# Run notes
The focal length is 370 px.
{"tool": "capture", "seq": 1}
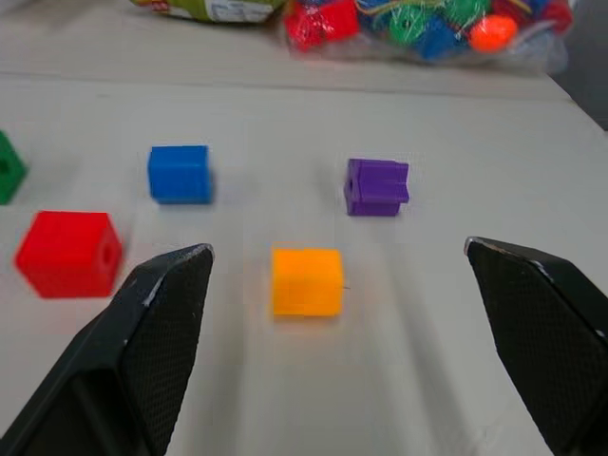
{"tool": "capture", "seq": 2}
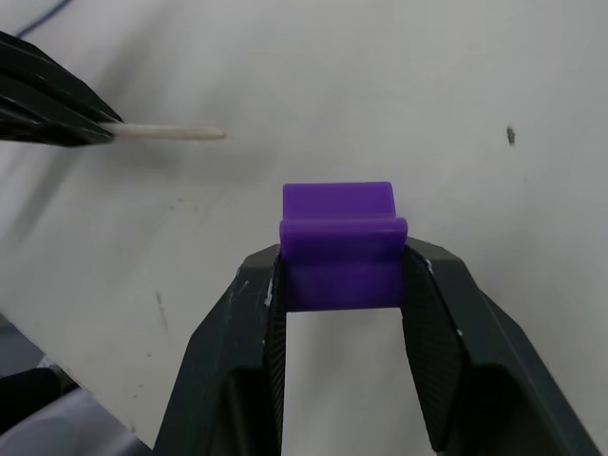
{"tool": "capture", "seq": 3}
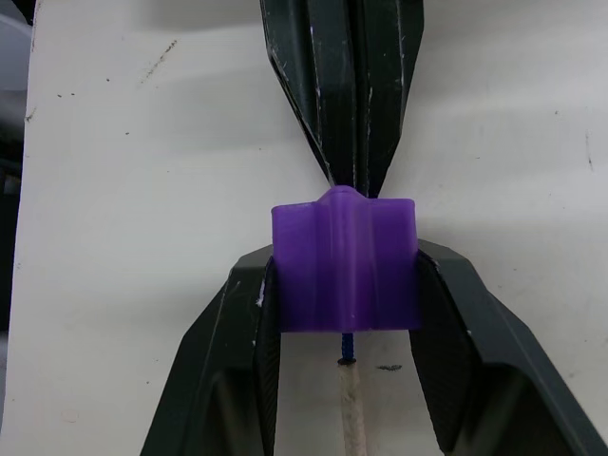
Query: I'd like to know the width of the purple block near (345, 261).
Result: 3.1 centimetres
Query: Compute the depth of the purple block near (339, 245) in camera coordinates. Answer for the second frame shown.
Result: 8.5 centimetres
